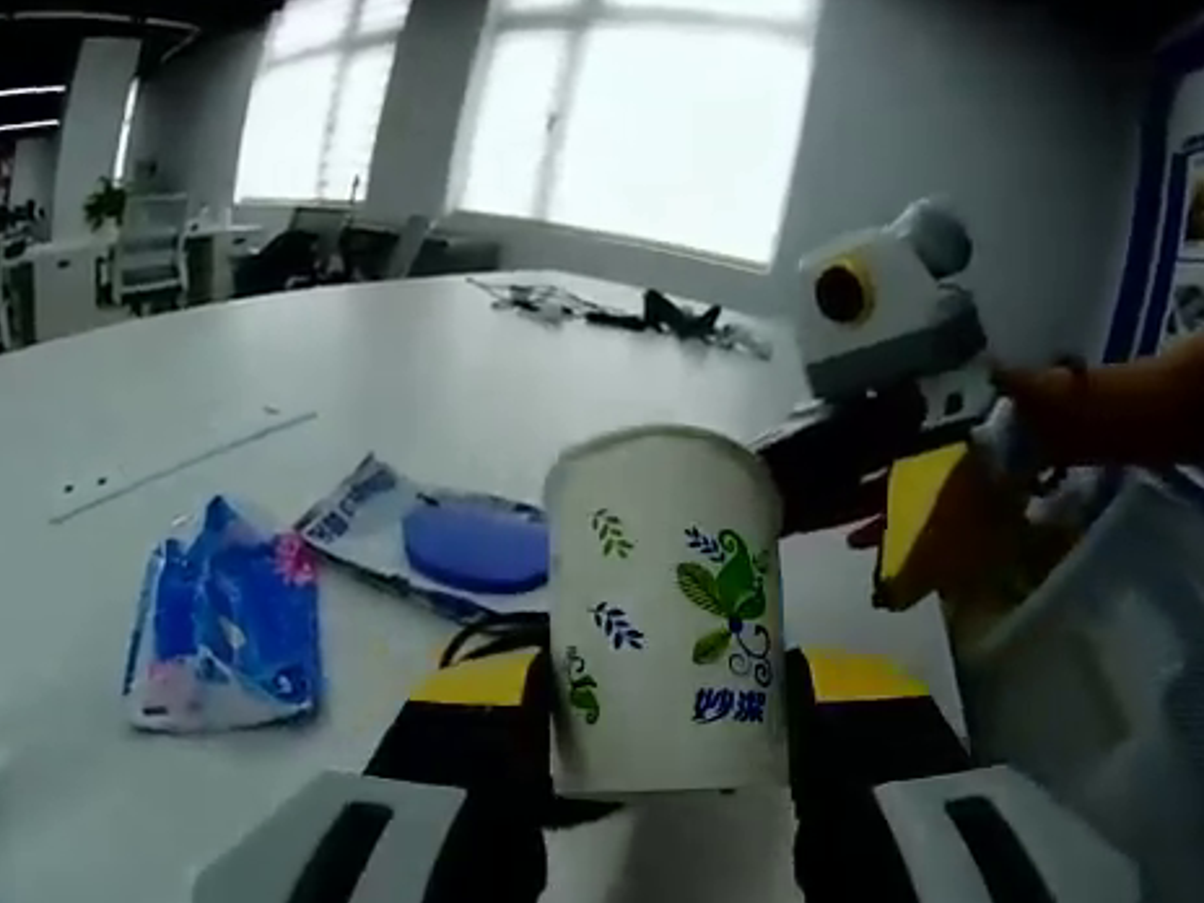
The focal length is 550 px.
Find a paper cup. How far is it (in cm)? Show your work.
Position in the image: (662, 515)
Edges: (551, 613), (780, 606)
Size in the image = √((780 − 551)² + (613 − 606)²) = 229 px
Actual size ≈ 5.1 cm
Distance from the camera = focal length × actual size / size in the image = 550 × 5.1 / 229 = 12.2 cm
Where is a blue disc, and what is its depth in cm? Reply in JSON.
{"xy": [478, 548], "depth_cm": 31.3}
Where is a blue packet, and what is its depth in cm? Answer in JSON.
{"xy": [224, 637], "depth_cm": 17.4}
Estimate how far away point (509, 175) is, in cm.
255.8
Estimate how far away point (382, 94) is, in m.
2.642
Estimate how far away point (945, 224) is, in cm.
20.1
